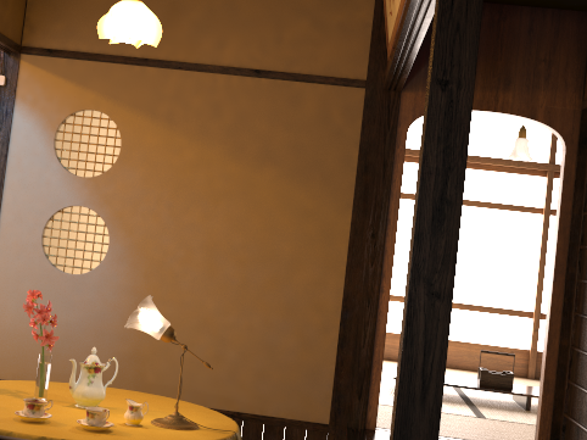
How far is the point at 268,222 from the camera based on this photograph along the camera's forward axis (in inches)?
256

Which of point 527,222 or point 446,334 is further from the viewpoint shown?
point 527,222

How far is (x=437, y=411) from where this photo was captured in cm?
257

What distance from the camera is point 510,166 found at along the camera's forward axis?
1059 cm

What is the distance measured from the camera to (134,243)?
6525 mm

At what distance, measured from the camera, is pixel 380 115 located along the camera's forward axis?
648 centimetres

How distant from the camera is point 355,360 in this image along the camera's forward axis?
6.45 metres

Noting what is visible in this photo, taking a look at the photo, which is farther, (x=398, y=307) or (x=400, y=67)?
(x=398, y=307)

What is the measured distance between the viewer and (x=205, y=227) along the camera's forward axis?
6.51 metres

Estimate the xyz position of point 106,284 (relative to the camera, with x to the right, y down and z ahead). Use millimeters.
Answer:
(-1136, 392, 6527)

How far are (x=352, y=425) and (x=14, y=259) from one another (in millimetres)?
2273

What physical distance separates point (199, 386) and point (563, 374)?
2.12 m

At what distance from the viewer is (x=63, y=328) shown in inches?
257

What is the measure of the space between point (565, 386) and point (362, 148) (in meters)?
1.80

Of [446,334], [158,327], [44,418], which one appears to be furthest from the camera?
[158,327]

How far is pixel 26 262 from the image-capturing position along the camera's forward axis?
655 cm

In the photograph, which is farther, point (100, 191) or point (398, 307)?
point (398, 307)

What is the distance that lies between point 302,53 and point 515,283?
9053mm

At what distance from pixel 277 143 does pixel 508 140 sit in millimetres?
9055

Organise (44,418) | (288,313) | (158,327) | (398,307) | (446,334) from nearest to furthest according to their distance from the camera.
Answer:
(446,334) < (44,418) < (158,327) < (288,313) < (398,307)

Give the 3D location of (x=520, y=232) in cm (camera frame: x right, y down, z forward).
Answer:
(307, 16, 1492)

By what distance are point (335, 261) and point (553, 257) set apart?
4.18 ft

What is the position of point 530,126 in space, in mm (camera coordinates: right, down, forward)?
(3240, -1295, 15039)
